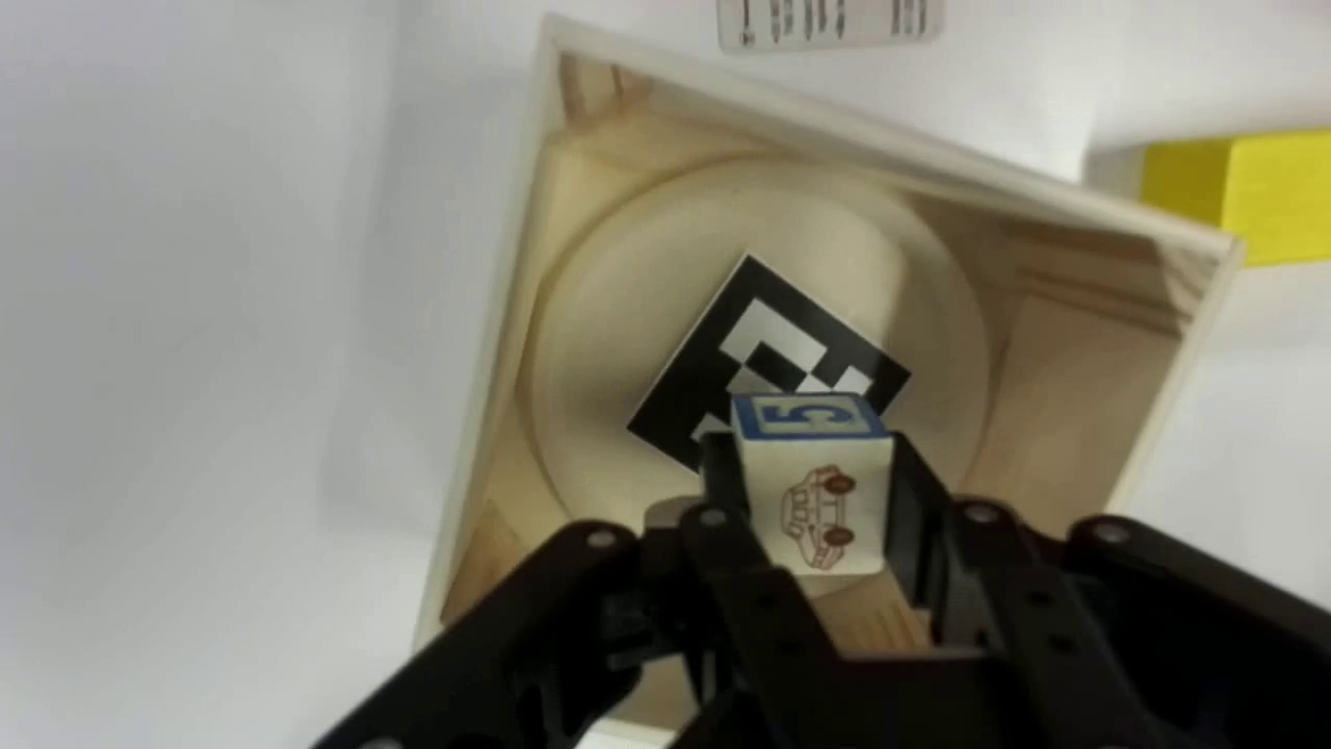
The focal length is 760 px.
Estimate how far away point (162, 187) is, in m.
0.177
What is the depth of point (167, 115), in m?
0.172
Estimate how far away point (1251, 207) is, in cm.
17.3
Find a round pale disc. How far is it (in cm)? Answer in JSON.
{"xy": [624, 281], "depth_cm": 18.3}
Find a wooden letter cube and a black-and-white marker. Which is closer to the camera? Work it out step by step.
Wooden letter cube: pixel (816, 509), depth ≈ 14.9 cm
Black-and-white marker: pixel (719, 358), depth ≈ 18.8 cm
Comparison: 14.9 < 18.8
Closer to the camera: wooden letter cube
